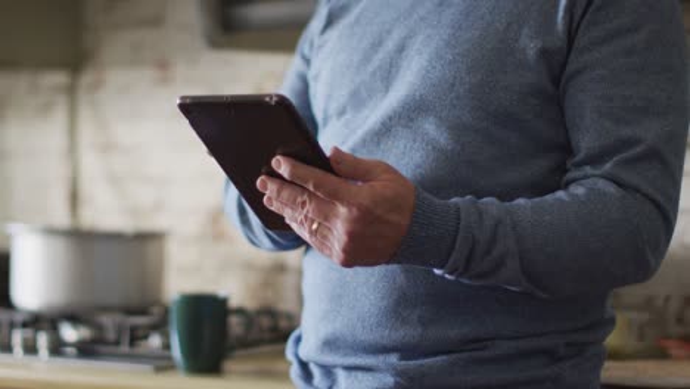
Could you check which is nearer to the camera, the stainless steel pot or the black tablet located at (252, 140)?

black tablet

